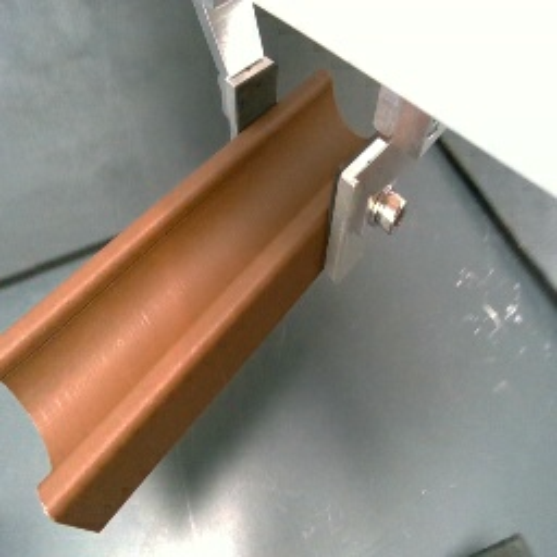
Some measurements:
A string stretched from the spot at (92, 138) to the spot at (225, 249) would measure 14 centimeters.
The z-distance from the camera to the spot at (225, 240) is 13 centimeters.
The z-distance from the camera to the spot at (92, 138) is 22 centimeters.
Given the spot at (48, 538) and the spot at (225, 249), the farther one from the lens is the spot at (48, 538).
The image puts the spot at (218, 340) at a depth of 11 centimeters.
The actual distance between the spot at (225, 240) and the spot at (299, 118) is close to 6 centimeters.
